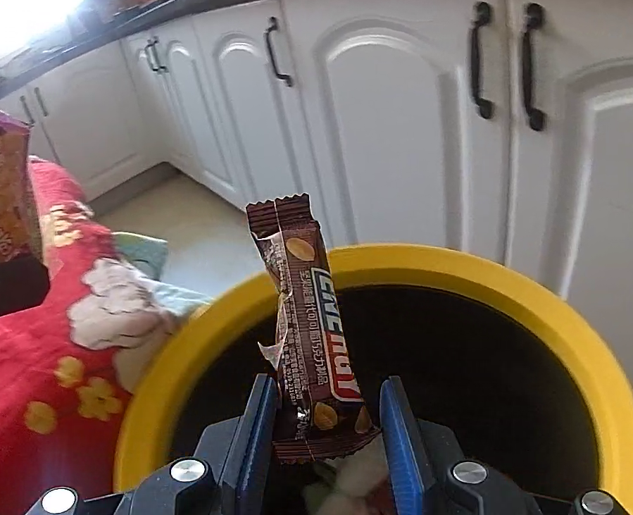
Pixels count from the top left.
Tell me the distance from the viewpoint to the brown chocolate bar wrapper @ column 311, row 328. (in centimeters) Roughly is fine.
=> Somewhere near 12 cm.
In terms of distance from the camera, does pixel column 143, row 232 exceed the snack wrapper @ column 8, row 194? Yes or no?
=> Yes
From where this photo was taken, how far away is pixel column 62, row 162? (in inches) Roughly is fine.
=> 59 in from the camera.
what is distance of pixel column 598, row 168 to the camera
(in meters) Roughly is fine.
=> The camera is 0.34 m from pixel column 598, row 168.
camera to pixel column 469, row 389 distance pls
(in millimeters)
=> 294 mm, roughly.
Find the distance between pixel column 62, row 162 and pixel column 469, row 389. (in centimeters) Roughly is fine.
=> My estimate is 174 cm.
